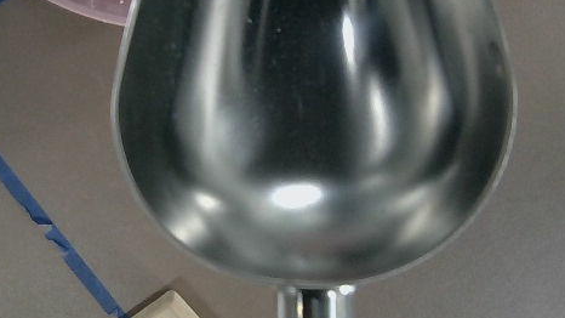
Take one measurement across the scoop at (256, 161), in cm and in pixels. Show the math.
Actual size ≈ 8.3 cm
Opposite edges: (124, 161), (502, 161)
Size in pixels = 502 - 124 = 378 px
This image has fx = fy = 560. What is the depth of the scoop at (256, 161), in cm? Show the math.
Depth = focal length · actual size / size in pixels = 560 · 8.3 / 378 = 12.3 cm
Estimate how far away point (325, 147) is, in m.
0.112
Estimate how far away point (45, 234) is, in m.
0.353
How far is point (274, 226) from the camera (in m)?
0.111
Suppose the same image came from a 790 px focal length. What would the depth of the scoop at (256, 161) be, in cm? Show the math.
Depth = focal length · actual size / size in pixels = 790 · 8.3 / 378 = 17.3 cm
